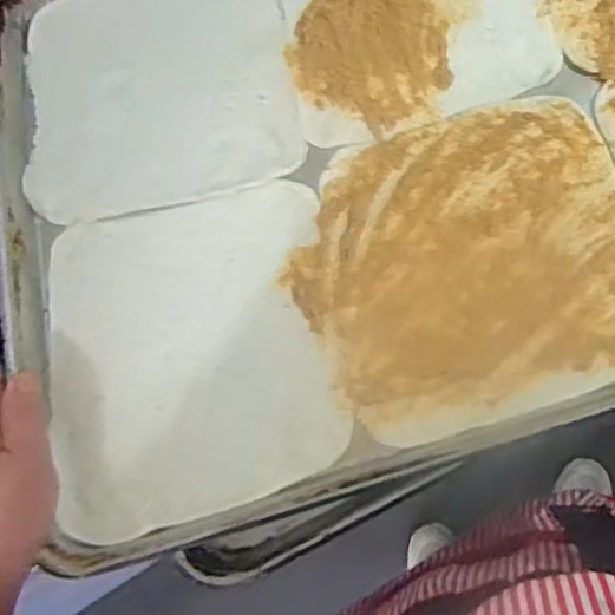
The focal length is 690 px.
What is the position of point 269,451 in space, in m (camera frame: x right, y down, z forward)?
(-0.018, 0.082, 0.450)

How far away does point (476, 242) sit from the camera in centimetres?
43.1

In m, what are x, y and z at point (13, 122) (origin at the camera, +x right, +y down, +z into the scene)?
(-0.200, -0.131, 0.510)

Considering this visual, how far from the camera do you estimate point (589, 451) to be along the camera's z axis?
1.158 m

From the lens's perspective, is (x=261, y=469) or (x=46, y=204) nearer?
(x=261, y=469)

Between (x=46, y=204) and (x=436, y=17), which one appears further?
(x=46, y=204)

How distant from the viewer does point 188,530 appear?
0.439 metres

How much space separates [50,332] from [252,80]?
8.19 inches

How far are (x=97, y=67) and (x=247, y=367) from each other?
0.243 meters

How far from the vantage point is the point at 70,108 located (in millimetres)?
515

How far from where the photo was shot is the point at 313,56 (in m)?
0.477

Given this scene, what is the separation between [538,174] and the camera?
42.5 centimetres

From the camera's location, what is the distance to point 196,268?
1.543 feet

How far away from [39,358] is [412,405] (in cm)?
23.6

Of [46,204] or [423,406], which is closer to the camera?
[423,406]

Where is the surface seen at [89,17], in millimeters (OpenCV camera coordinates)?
(-160, -214, 515)

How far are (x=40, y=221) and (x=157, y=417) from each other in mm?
158

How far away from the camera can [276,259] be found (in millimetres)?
461

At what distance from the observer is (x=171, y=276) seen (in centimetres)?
47.5

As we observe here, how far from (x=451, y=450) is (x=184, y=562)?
0.165m

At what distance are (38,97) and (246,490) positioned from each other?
1.023 feet
